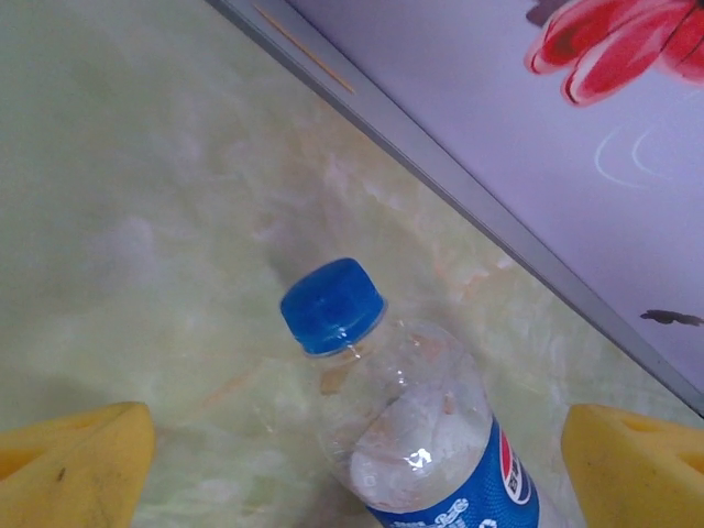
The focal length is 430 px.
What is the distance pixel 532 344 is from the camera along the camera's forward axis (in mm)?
260

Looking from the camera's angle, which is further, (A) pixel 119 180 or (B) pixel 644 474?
(A) pixel 119 180

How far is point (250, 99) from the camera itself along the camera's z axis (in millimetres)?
152

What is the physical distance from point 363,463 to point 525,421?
0.498ft

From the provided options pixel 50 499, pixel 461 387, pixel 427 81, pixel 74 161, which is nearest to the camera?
pixel 50 499

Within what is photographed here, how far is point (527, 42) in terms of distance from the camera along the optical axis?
0.17m

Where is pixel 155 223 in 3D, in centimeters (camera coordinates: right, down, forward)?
(-6.0, -1.2, 13.1)

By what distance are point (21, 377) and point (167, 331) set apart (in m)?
0.04

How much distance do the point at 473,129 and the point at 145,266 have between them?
0.17 m

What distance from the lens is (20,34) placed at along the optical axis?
0.11 m

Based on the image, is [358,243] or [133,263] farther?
[358,243]

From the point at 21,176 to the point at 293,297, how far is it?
79 mm

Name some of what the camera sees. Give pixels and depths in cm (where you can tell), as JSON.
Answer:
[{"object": "blue cap", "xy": [330, 306], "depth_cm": 12.7}, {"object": "clear Pepsi bottle", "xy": [424, 429]}]

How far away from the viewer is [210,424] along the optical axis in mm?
139

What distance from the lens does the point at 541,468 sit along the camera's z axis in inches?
10.30

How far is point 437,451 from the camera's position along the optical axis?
134 mm

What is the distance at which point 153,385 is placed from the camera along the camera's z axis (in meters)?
0.13

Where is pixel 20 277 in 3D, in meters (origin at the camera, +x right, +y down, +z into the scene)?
(-0.086, 0.004, 0.110)
